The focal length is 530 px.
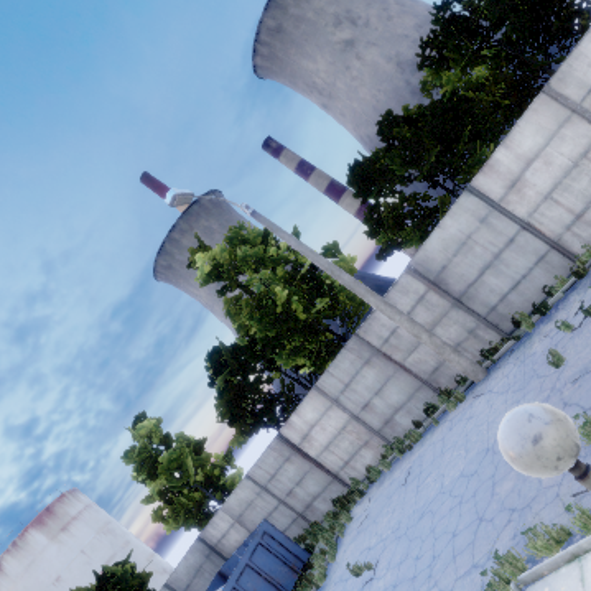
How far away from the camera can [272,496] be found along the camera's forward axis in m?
22.0

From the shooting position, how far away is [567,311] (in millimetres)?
13448

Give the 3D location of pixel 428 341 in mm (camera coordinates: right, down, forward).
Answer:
(3904, 1419, 15742)

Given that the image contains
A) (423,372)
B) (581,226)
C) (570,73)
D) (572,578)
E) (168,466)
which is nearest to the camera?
(572,578)

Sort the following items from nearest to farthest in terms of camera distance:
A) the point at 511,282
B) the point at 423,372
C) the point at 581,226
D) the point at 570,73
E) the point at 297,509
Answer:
the point at 570,73 < the point at 581,226 < the point at 511,282 < the point at 423,372 < the point at 297,509

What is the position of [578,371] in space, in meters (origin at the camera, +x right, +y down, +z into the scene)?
(5.53, 1.53, 10.58)

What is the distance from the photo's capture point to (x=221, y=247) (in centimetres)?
2107

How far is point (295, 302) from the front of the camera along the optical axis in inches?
740

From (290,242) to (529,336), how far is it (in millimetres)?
7275

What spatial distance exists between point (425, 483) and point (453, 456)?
1.15 metres

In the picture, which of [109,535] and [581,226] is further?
[109,535]

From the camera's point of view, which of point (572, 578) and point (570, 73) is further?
point (570, 73)

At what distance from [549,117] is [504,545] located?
1060 centimetres

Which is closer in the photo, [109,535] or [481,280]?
[481,280]

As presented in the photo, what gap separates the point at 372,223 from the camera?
1795cm

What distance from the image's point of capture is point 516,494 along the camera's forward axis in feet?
30.9

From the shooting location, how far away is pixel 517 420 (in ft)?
7.39

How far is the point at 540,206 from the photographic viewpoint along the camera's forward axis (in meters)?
14.8

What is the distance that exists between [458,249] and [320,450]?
9.44 m

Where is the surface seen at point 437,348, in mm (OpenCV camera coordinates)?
(4139, 1610, 15711)

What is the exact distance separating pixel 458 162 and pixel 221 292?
32.3 feet

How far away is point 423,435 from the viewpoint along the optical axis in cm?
1713

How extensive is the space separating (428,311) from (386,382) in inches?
123
